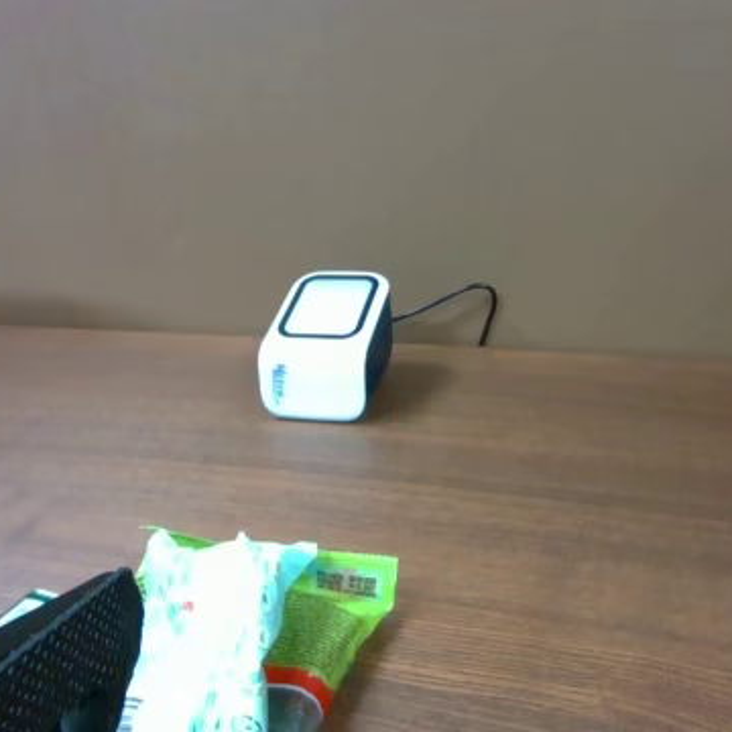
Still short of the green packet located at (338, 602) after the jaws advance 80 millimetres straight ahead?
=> yes
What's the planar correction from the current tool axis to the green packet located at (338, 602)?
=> left 59 millimetres, down 166 millimetres
